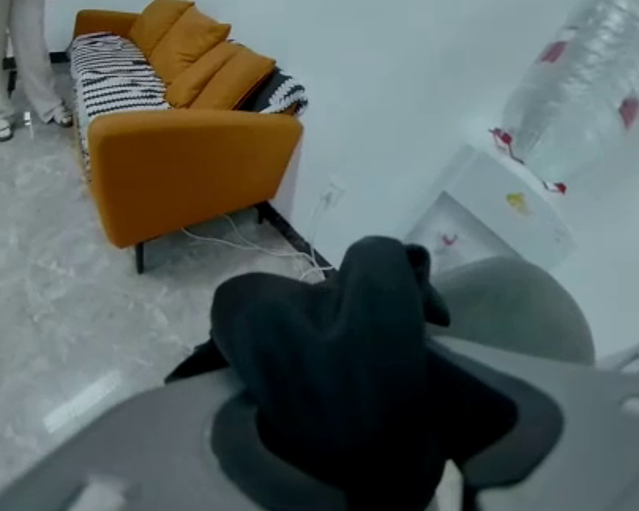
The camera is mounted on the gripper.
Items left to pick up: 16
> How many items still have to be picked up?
16 items
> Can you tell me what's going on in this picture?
A gripper's view shows a dark piece of fabric up close, with an orange sofa against a white wall and someone's legs at the far edge of the room.
> how much further is the spot at pixel 287,161 than the orange sofa located at 175,138 from the cam
(Unit: mm) Tell me briefly.
Close to 395 millimetres.
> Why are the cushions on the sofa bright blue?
They aren't blue; they're orange-brown.
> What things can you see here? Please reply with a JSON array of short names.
["sofa", "cushions", "black and white patterned cover", "black cloth item", "white cables", "wall outlet", "clear plastic packaging with red ties", "person's legs", "tiled floor", "white wall"]
